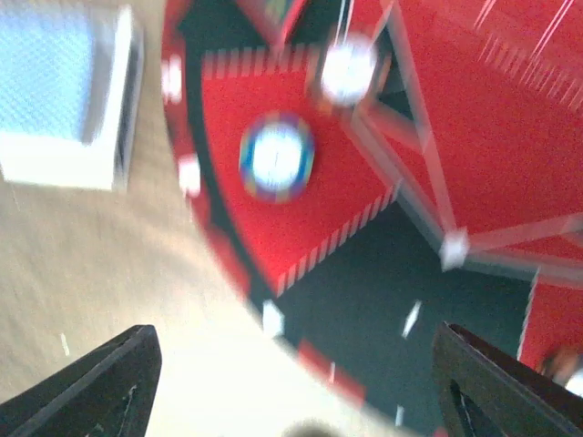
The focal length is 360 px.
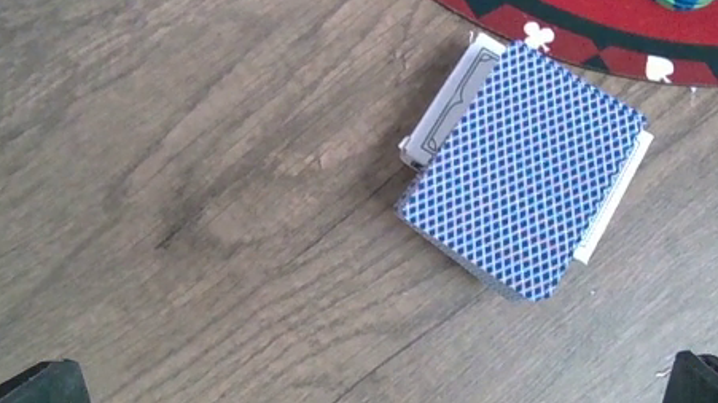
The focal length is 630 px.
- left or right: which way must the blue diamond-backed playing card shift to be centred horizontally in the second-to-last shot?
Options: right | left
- right
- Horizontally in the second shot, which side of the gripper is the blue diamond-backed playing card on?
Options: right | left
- right
